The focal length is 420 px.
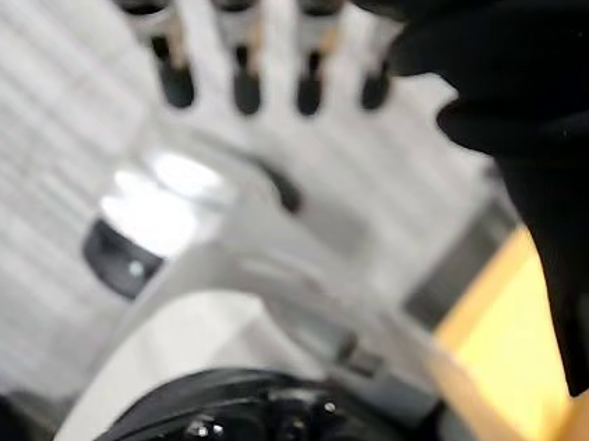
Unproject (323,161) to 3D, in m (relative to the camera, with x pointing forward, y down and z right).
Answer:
(0.579, -0.083, 0.039)

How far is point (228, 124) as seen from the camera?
0.538 m

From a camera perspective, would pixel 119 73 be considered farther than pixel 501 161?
Yes

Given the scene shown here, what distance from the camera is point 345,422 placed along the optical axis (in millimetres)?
108

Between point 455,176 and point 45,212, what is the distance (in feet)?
1.867

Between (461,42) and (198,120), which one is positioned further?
(198,120)

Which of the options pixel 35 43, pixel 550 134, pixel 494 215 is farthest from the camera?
pixel 494 215

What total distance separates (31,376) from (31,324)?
0.065 metres

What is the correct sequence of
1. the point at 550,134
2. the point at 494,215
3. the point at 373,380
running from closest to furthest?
the point at 550,134, the point at 373,380, the point at 494,215

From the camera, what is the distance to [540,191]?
6.3cm

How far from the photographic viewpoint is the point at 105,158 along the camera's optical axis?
1.667ft

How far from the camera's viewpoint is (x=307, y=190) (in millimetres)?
574

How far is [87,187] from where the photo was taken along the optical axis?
1.667 feet

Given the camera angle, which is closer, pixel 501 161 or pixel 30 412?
pixel 501 161

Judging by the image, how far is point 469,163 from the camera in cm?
64.9

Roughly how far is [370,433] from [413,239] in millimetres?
544

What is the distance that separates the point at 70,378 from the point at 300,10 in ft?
1.854

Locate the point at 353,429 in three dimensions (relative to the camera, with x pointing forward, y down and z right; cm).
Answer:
(10.7, 5.0, 1.4)

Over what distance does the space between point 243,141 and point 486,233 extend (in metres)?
0.393

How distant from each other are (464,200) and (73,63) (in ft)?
1.879

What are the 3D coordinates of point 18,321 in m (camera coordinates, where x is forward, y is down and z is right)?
(0.509, 0.126, -0.344)

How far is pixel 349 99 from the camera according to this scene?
1.923 feet

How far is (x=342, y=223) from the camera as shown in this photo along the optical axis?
1.946 ft
